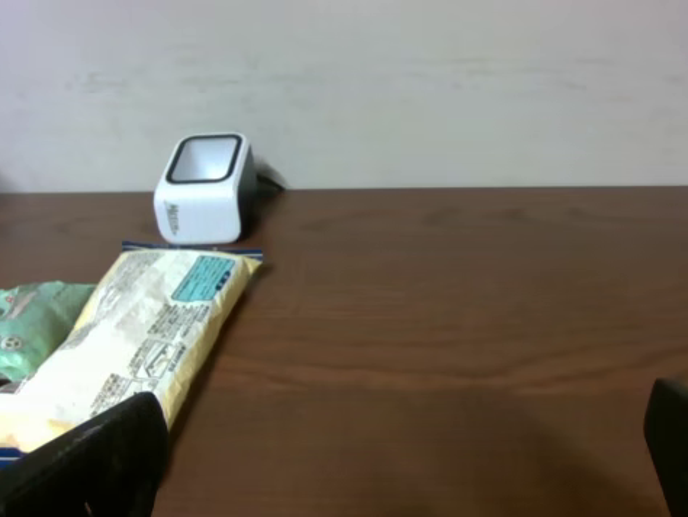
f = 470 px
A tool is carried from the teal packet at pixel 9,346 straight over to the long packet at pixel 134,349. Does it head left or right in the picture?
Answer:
right
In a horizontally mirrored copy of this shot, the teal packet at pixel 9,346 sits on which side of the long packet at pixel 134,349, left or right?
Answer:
right
